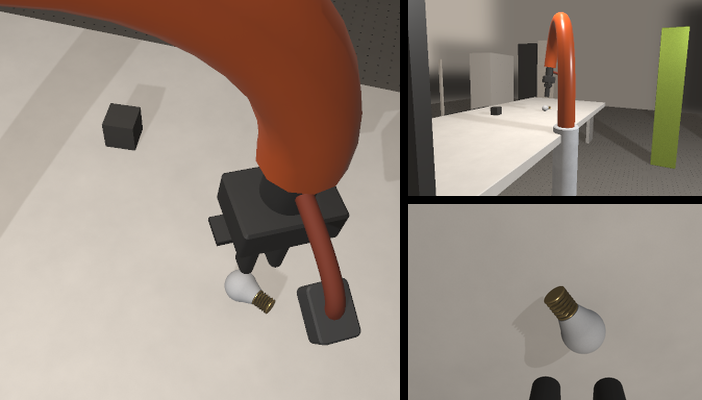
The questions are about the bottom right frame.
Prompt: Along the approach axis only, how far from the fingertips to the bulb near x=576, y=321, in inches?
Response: 1.9 in ahead.

